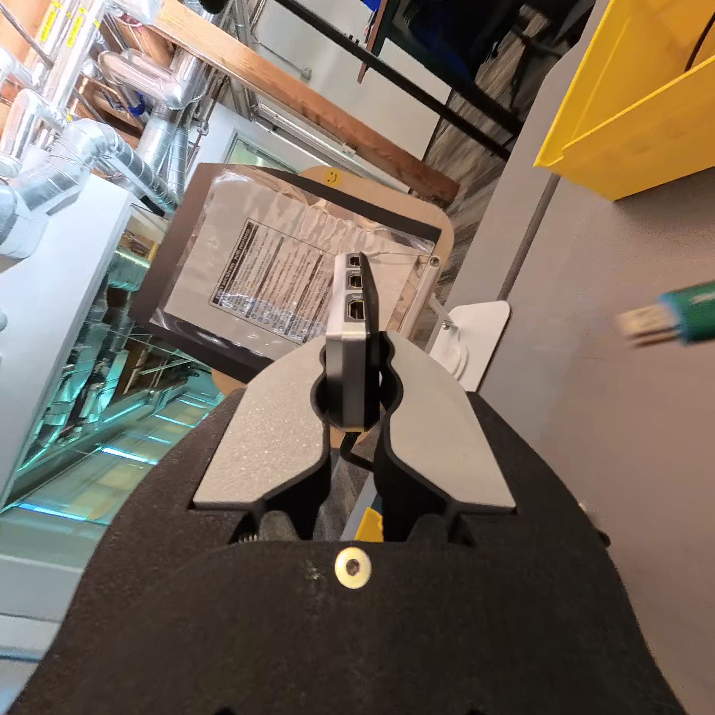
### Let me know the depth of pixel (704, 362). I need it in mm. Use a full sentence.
Pixel (704, 362) lies at roughly 213mm from the camera.

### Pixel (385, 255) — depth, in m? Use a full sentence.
Pixel (385, 255) has a depth from the camera of 0.39m.

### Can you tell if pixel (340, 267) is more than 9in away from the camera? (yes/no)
No.

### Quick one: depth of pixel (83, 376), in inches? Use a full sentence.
Pixel (83, 376) appears at a camera distance of 123in.

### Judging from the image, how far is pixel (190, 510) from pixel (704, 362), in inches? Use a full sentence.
In the real scene, pixel (190, 510) and pixel (704, 362) are separated by 13in, point to point.

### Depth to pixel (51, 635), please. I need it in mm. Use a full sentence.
The range from the camera to pixel (51, 635) is 2197mm.

